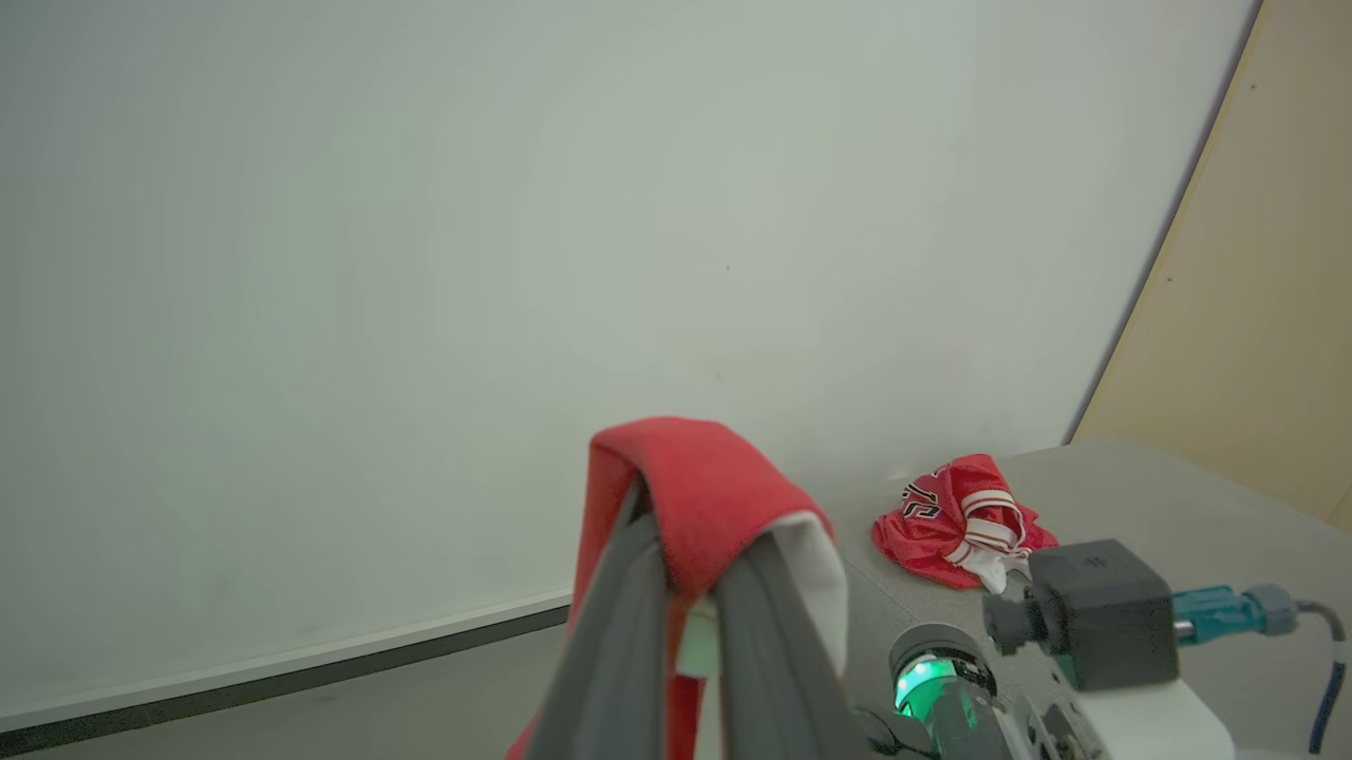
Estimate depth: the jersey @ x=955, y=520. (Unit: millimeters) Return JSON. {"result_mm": 553}
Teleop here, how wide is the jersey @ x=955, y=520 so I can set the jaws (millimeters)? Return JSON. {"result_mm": 133}
